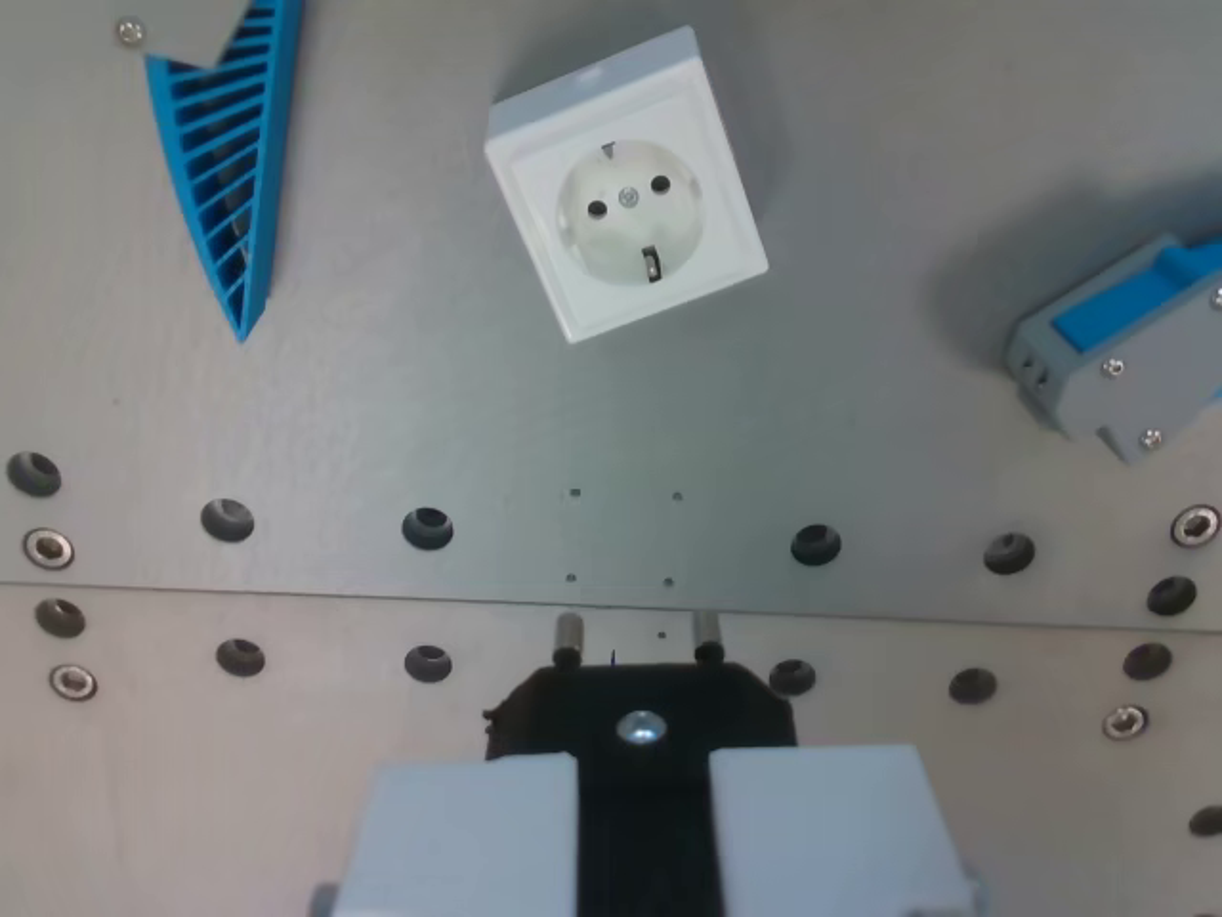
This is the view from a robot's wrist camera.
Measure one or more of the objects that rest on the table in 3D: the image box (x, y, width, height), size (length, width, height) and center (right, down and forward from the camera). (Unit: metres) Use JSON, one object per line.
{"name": "white power socket", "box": [485, 27, 283, 315], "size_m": [0.062, 0.059, 0.052], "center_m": [0.004, -0.079, 0.331]}

